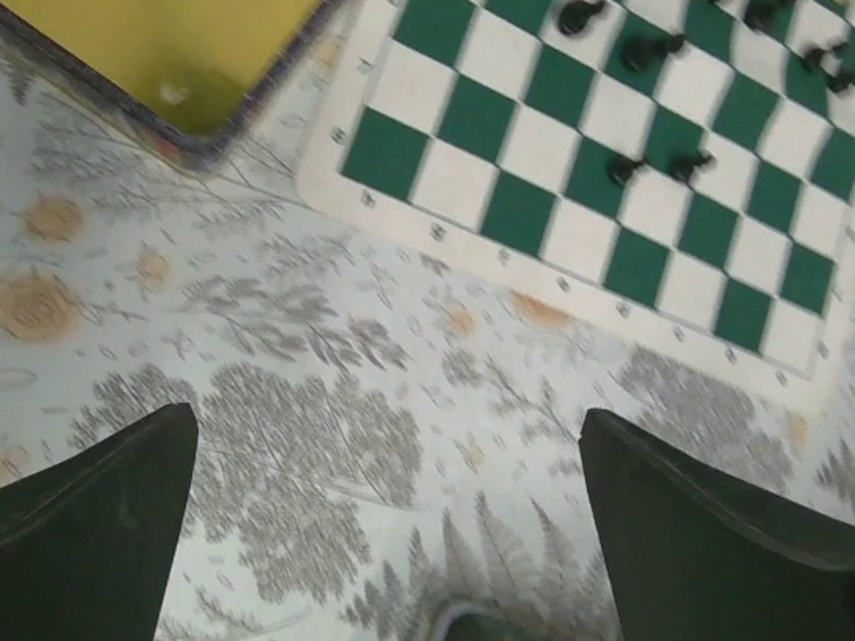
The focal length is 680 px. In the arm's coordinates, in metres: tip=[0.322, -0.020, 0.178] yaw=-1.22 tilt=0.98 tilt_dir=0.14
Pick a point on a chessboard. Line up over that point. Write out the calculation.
Chessboard: at (608, 112)
Spot straight below the gripper: (290, 400)
Offset right in the picture: about 0.168 m
Offset up in the picture: about 0.153 m
Picture right, in the arm's axes = (cos(yaw), sin(yaw)) = (cos(-1.22), sin(-1.22)) = (0.344, -0.939)
Picture up, in the arm's axes = (-sin(yaw), cos(yaw)) = (0.939, 0.344)
Move = offset right * picture right + offset up * picture up = 0.168 * (0.344, -0.939) + 0.153 * (0.939, 0.344) = (0.201, -0.105) m
Goal = tip + move = (0.322, -0.020) + (0.201, -0.105) = (0.523, -0.125) m
Length of the move = sqrt(0.201^2 + (-0.105)^2) = 0.227 m
Lined up to begin with (within 0.02 m)? 0.227 >= 0.02, so no
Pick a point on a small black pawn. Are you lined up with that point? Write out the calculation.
Small black pawn: at (688, 164)
Spot straight below the gripper: (290, 400)
Offset right in the picture: about 0.216 m
Offset up in the picture: about 0.128 m
Picture right, in the arm's axes = (cos(yaw), sin(yaw)) = (cos(-1.22), sin(-1.22)) = (0.344, -0.939)
Picture up, in the arm's axes = (-sin(yaw), cos(yaw)) = (0.939, 0.344)
Move = offset right * picture right + offset up * picture up = 0.216 * (0.344, -0.939) + 0.128 * (0.939, 0.344) = (0.194, -0.159) m
Goal = tip + move = (0.322, -0.020) + (0.194, -0.159) = (0.516, -0.179) m
Length of the move = sqrt(0.194^2 + (-0.159)^2) = 0.251 m
Lined up (within 0.02 m)? 0.251 >= 0.02, so no
